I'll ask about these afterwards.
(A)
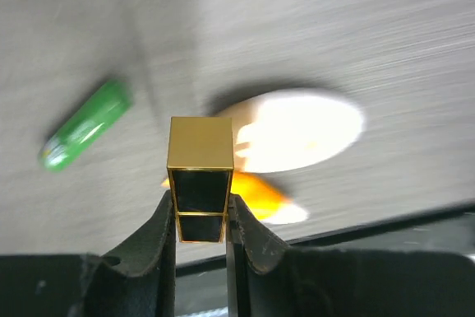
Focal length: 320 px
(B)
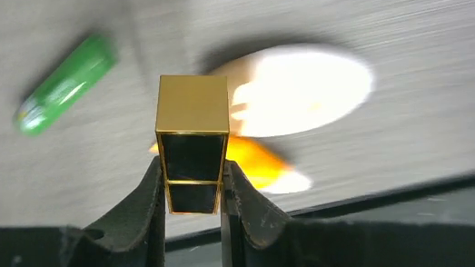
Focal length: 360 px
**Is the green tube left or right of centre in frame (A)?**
Left

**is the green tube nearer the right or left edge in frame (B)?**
Left

